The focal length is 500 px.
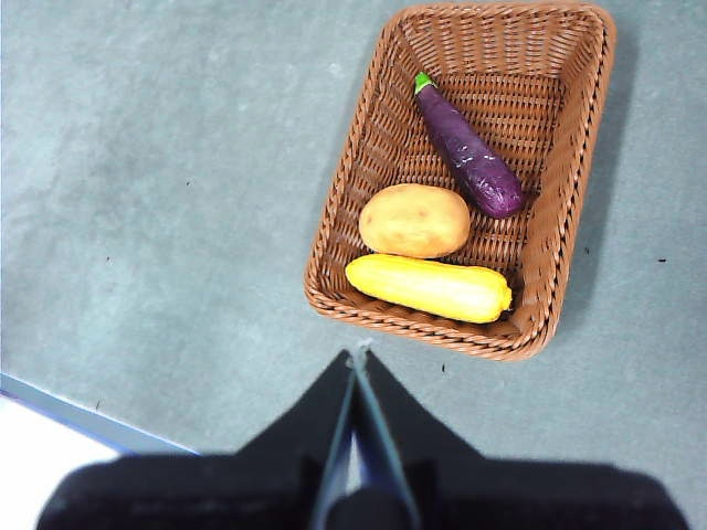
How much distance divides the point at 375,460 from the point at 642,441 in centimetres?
33.4

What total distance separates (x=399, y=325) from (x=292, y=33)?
0.385 metres

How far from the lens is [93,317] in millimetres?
537

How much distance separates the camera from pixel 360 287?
1.337 ft

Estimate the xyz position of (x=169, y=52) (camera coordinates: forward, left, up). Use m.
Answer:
(0.626, 0.241, 0.264)

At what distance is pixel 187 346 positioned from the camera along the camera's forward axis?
0.491m

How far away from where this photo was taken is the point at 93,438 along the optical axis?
1.617ft

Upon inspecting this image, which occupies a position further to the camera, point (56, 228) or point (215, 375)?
point (56, 228)

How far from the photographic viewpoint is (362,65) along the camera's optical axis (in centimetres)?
52.5

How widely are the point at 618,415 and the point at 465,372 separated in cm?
11.2

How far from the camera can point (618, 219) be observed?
403 mm

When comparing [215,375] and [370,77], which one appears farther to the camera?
[215,375]

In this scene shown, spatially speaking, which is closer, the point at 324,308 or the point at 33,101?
the point at 324,308

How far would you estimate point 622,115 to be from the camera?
16.78 inches

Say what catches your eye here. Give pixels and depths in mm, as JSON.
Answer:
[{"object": "yellow corn cob", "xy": [430, 288], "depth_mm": 377}, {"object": "purple eggplant", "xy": [470, 154], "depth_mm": 401}, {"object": "orange-brown potato", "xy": [415, 220], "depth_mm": 380}]

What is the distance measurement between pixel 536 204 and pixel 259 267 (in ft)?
0.866

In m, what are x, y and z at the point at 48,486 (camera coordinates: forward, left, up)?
(0.493, 0.311, -0.221)

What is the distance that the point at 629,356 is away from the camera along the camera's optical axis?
1.220 ft
